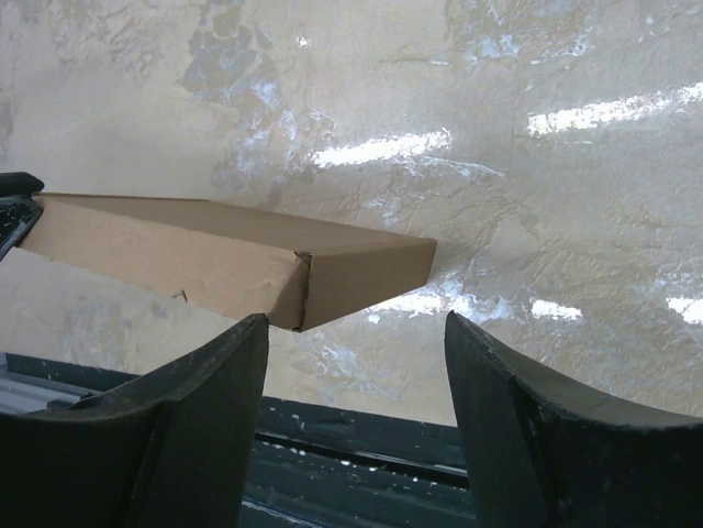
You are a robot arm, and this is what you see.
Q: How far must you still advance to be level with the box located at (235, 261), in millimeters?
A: The forward distance from the fingertips along the tool axis to the box located at (235, 261) is 27 mm.
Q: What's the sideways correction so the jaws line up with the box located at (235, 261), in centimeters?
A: The side-to-side move that centers the gripper on the box located at (235, 261) is 5 cm to the left.
